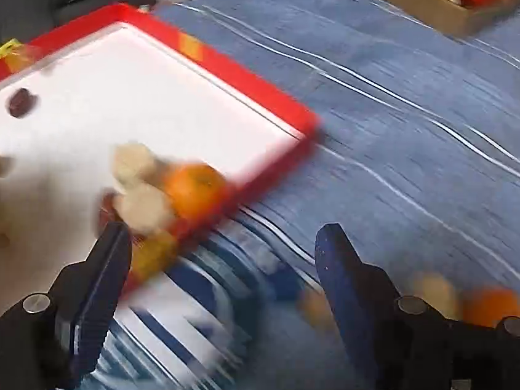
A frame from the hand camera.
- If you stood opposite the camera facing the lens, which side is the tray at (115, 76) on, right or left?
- right
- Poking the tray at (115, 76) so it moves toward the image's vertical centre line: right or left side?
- left
